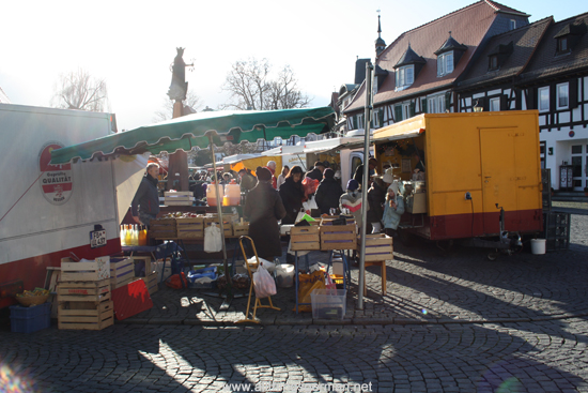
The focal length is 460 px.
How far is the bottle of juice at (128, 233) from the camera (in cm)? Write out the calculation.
Edges: (128, 224), (126, 245)
True span ≈ 37.3 cm
Span in the image = √((128 - 126)² + (245 - 224)²) = 21 px
Distance = focal length × true span / span in the image = 460 × 37.3 / 21 = 817.0 cm
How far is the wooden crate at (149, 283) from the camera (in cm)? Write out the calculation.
Edges: (148, 275), (157, 291)
True span ≈ 28.6 cm
Span in the image = √((157 - 148)² + (291 - 275)²) = 18 px
Distance = focal length × true span / span in the image = 460 × 28.6 / 18 = 730.9 cm
